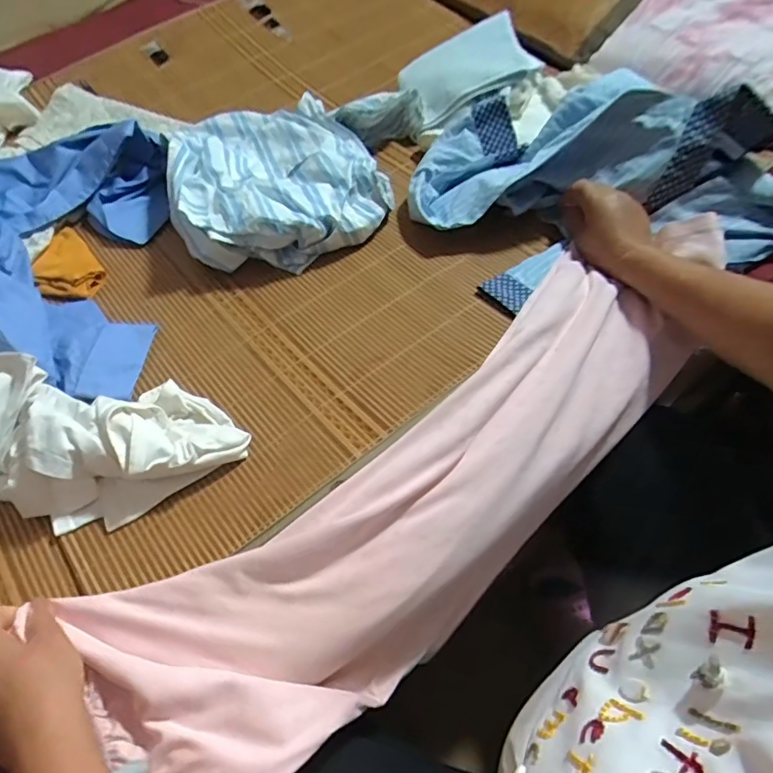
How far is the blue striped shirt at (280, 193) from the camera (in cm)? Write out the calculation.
Edges: (167, 185), (391, 186)
Physical size ≈ 31.0 cm
Size in the image = √((391 − 167)² + (186 − 185)²) = 224 px
Focal length ≈ 530 px
Distance from the camera = focal length × physical size ÷ size in the image = 530 × 31.0 ÷ 224 = 73.3 cm
